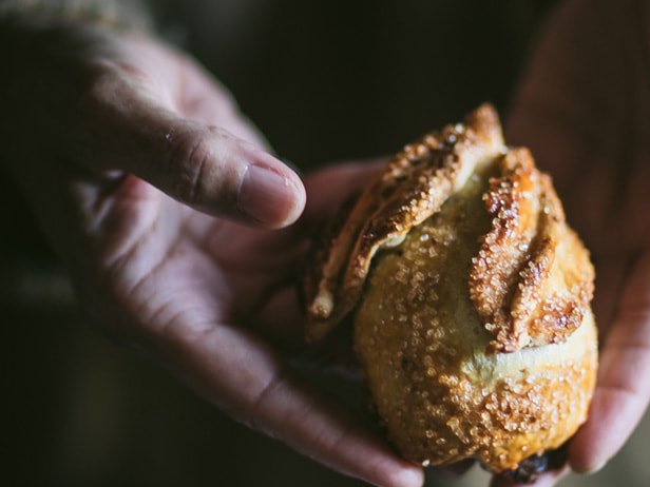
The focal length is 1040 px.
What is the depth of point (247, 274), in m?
0.283
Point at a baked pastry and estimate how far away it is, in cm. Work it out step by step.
Location: (462, 300)
Edge pixels: (422, 138), (508, 469)
Apparent size = √((508 − 422)² + (469 − 138)²) = 342 px
Physical size ≈ 8.0 cm
Depth = focal length × physical size / apparent size = 1040 × 8.0 / 342 = 24.3 cm
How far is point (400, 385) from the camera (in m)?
0.242
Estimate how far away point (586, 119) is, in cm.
34.3
